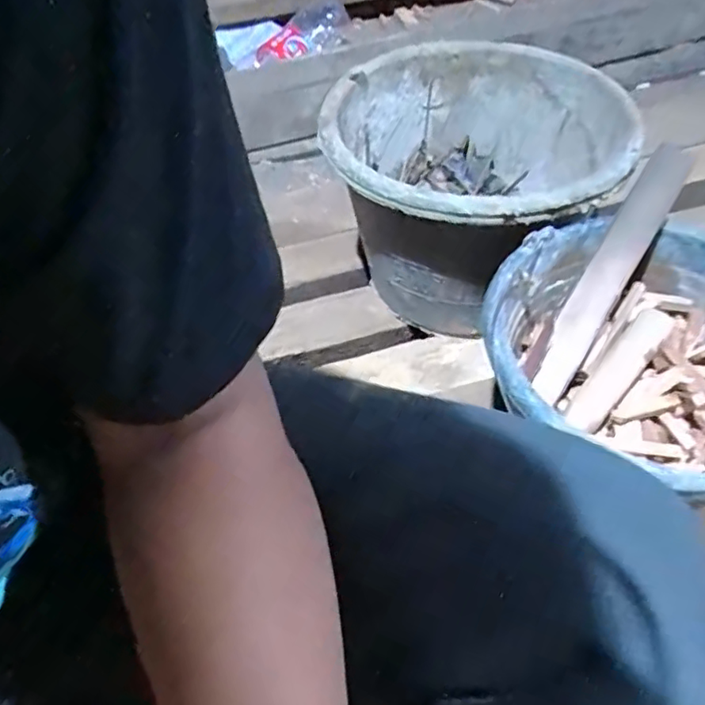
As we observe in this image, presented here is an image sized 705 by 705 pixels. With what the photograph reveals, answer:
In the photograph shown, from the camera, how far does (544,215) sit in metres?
0.484

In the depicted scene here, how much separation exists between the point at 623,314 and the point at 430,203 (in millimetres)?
181

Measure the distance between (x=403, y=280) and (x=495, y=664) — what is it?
0.431 metres

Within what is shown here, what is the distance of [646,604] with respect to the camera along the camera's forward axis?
21.2cm

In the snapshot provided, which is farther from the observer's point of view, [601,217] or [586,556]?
[601,217]

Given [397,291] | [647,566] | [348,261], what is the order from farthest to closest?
[348,261] → [397,291] → [647,566]

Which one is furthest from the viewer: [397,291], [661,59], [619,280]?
[661,59]

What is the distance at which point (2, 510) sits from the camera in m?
0.247

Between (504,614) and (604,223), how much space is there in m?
0.366

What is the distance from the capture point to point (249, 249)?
9.61 inches

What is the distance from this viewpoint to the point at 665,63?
4.184 feet

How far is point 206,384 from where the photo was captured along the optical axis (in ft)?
0.816

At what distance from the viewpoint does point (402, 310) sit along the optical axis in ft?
2.267

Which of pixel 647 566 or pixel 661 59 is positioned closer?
pixel 647 566

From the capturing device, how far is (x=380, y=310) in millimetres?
701

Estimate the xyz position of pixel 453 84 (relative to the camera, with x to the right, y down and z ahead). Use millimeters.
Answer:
(116, -309, 722)

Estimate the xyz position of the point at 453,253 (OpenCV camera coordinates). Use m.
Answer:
(0.087, -0.086, 0.541)

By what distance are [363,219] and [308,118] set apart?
556 mm

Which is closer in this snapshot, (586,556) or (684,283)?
(586,556)

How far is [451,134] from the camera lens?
756mm

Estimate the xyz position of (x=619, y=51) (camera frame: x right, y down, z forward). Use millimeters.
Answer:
(547, -617, 1285)

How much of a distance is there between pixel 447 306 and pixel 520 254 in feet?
0.429

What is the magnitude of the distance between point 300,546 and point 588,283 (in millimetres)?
316
